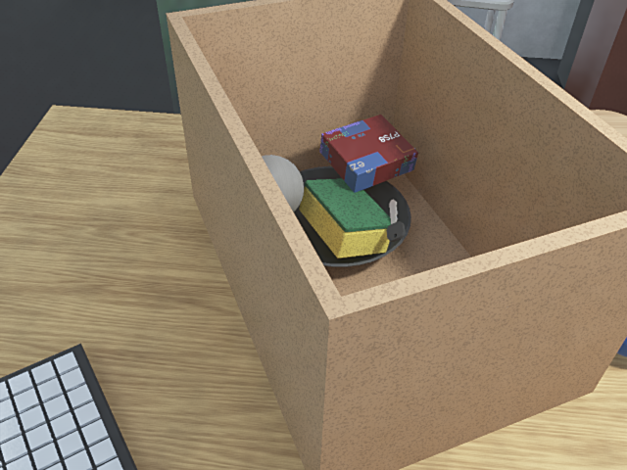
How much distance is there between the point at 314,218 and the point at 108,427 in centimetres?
27.3

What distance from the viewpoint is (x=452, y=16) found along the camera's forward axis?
57.9 cm

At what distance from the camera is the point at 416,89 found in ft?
2.214

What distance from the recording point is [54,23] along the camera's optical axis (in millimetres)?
2851

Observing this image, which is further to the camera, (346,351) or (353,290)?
(353,290)

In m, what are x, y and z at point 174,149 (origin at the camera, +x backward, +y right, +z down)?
(-0.787, -0.176, -0.109)

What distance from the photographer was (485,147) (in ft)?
1.909

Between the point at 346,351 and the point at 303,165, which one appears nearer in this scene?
the point at 346,351

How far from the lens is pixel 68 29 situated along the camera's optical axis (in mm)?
2805

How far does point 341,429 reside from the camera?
0.404 meters

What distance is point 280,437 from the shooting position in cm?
50.7

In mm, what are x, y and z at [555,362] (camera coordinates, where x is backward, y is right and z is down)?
(-468, 183, 96)

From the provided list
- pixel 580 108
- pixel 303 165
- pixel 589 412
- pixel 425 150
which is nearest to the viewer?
pixel 580 108

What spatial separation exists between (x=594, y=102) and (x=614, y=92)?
57 mm

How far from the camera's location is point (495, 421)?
0.500 m

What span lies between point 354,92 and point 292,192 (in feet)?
0.522

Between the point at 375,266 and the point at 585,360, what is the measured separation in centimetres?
22.5
